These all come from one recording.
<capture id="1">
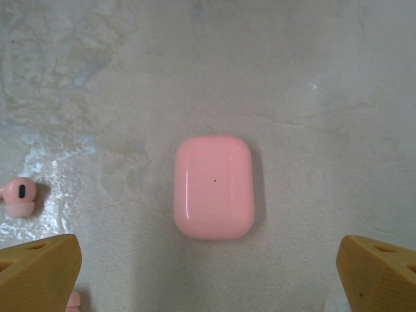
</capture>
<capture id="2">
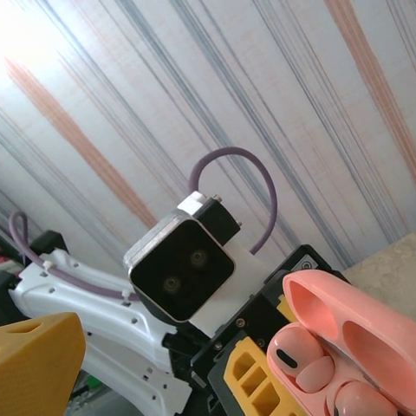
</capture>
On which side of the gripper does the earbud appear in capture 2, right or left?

right

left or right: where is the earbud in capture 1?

left

